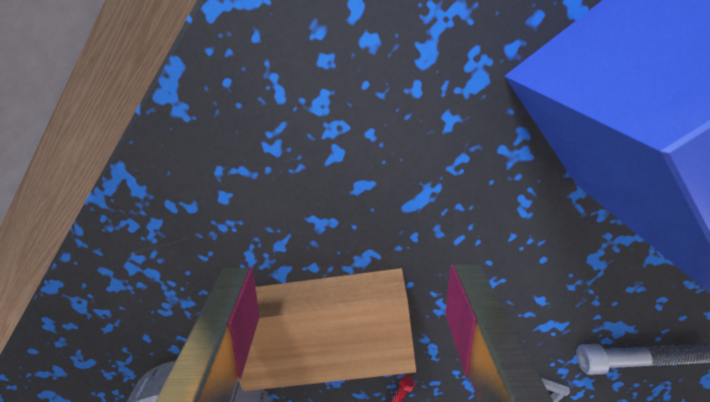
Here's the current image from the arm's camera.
<question>Along the optical axis, what's the offset from the surface at <456, 166> to the bolt near <639, 356>?
1) 3.0 centimeters
2) 1.4 centimeters
3) 6.5 centimeters</question>
<answer>1</answer>
<question>Along the optical axis, what's the offset from the block near <331, 331> to the surface at <158, 373>?
1) 0.6 centimeters
2) 2.3 centimeters
3) 0.3 centimeters
4) 1.2 centimeters</question>
<answer>2</answer>
<question>Along the optical axis, what's the offset from the surface at <486, 258> to the surface at <650, 389>?
1) 3.5 centimeters
2) 5.2 centimeters</question>
<answer>1</answer>
<question>If you measured straight from the surface at <158, 373> to the surface at <440, 347> with a ruler, what would you get?
1) 8.2 centimeters
2) 12.5 centimeters
3) 19.1 centimeters
4) 29.3 centimeters</question>
<answer>2</answer>
<question>If you stretched a string from the surface at <596, 220> straight to the bolt near <639, 356>, how long would it be?
1) 13.5 centimeters
2) 7.0 centimeters
3) 26.0 centimeters</question>
<answer>2</answer>
